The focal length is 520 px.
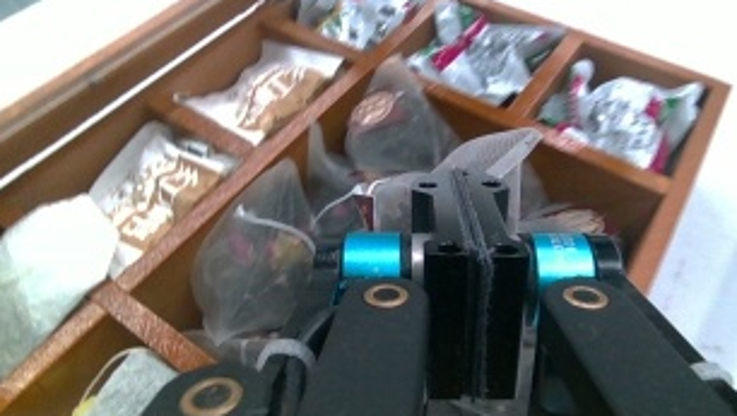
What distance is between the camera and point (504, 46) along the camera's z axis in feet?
0.712

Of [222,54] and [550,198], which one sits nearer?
[550,198]

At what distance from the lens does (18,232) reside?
16.9cm

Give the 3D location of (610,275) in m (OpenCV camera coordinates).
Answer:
(0.042, 0.012, 0.087)

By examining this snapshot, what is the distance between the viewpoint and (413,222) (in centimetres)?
11.8

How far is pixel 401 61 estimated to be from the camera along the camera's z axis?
0.663ft

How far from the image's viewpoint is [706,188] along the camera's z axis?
22.5cm

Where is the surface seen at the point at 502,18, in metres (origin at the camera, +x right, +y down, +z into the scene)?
(0.060, -0.085, 0.228)

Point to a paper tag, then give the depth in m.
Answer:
(509, 157), 0.147 m

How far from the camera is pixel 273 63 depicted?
0.231 m

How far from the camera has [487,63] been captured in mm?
217

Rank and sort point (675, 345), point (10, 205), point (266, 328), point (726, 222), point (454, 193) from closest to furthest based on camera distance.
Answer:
point (675, 345), point (454, 193), point (266, 328), point (10, 205), point (726, 222)

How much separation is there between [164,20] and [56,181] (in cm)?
7.0

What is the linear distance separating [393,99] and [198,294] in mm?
94

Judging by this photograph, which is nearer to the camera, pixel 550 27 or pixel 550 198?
pixel 550 198

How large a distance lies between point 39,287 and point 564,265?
148mm

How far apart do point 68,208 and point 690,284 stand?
227 mm

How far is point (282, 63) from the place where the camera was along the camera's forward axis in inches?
8.95
